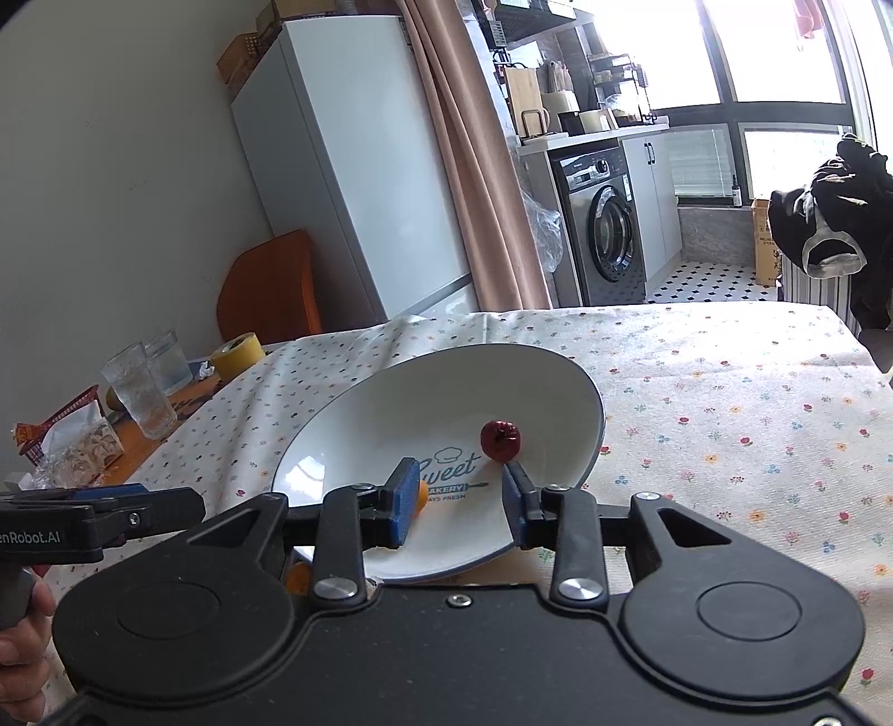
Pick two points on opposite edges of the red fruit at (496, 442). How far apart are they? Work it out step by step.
True size ≈ 2.4 cm
Endpoints: (480, 442), (521, 442)
Size in the image = 521 - 480 = 41 px
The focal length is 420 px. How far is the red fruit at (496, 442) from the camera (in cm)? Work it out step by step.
Distance = focal length × true size / size in the image = 420 × 2.4 / 41 = 24.6 cm
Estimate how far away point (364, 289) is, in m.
1.04
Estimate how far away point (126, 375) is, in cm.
42.4
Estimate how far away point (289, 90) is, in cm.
81.9
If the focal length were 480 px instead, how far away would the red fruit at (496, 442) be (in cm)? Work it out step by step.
Distance = focal length × true size / size in the image = 480 × 2.4 / 41 = 28.1 cm
